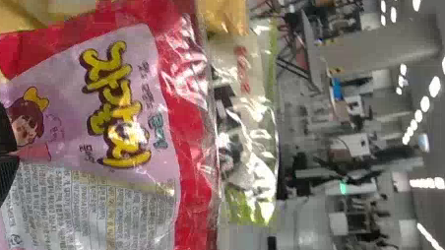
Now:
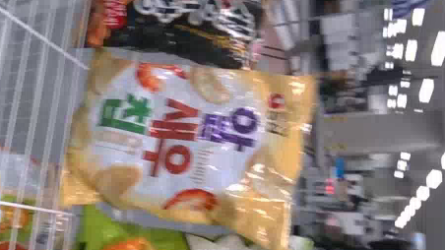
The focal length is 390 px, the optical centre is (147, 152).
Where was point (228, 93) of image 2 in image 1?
out of view
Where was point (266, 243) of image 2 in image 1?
[223, 26]
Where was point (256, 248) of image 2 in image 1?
[216, 37]
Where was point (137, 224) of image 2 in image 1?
hidden
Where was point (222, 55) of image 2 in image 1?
out of view
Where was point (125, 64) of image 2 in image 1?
out of view
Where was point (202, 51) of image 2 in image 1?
out of view
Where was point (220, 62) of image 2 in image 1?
out of view
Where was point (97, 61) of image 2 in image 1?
out of view
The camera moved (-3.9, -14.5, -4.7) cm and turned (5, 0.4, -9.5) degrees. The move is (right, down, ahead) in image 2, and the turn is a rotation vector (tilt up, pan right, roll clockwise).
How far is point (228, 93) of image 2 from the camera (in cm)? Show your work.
Match in image 1: out of view, so can't triangulate
Depth ≈ 38.3 cm
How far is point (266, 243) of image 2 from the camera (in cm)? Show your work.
Match in image 1: (223, 26)
Lens distortion: small
Corrected for the turn = (223, 26) rotated by (-5, -0.4, 9.5) degrees = (235, 76)
Shift in y = 76 - 243 = -167 px
Pixels from centre = 76 - 152 = -76 px
Depth = (focal length × move down - pixels from centre × move ahead) / shift = (390 × (-14.5) - (-76) × (-4.7)) / (-167) = (-5655 - 357.2) / (-167) = -6012.2 / (-167) = 36.0 cm
